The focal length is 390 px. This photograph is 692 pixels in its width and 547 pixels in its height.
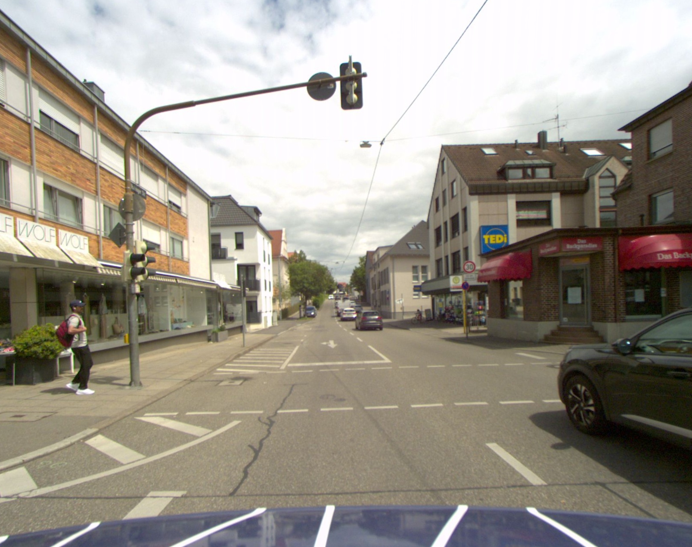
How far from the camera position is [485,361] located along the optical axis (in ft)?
38.7

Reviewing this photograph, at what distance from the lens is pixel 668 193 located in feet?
58.7

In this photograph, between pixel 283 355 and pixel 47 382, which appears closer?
pixel 47 382

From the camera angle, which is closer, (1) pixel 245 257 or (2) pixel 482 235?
(2) pixel 482 235

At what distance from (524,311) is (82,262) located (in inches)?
611

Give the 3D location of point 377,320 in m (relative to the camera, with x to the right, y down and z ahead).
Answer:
(2.27, 3.57, 29.19)

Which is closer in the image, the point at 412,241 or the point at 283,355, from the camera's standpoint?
the point at 283,355

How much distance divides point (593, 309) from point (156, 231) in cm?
2013

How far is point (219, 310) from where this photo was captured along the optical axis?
22.7 m

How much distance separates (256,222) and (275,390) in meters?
29.8

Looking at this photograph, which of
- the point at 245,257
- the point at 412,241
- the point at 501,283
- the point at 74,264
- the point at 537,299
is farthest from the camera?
the point at 412,241

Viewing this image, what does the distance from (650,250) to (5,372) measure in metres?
18.7

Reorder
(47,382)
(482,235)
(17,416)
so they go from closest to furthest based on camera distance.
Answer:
(17,416)
(47,382)
(482,235)

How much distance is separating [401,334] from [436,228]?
1645 centimetres

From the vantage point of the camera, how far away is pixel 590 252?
1382cm

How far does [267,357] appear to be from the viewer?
14.6 meters

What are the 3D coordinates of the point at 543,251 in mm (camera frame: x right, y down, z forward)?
(7271, -737, 14937)

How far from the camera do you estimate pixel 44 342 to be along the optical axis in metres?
7.99

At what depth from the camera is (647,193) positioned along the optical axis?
18878 mm

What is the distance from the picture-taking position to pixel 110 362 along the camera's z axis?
11.5 metres

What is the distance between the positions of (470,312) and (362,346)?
43.4ft

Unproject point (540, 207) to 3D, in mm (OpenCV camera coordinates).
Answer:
(14176, -4709, 29877)

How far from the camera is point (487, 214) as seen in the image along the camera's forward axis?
29.5 m
